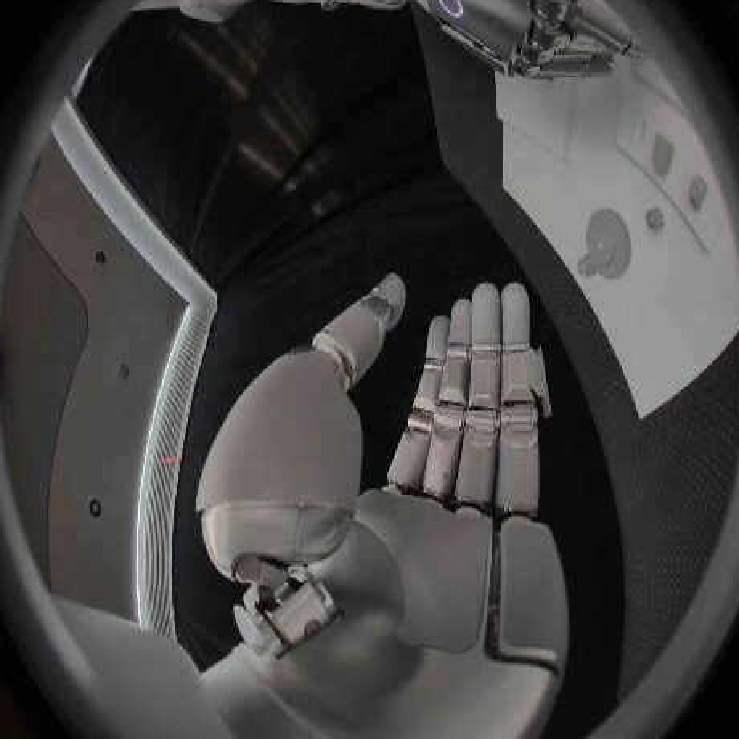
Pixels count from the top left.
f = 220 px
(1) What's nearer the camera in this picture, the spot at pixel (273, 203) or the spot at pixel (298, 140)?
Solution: the spot at pixel (298, 140)
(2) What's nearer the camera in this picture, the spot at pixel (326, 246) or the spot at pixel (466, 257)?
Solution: the spot at pixel (466, 257)
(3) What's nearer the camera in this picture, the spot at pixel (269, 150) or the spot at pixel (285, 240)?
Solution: the spot at pixel (269, 150)
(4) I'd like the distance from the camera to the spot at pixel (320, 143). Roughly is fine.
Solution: roughly 998mm
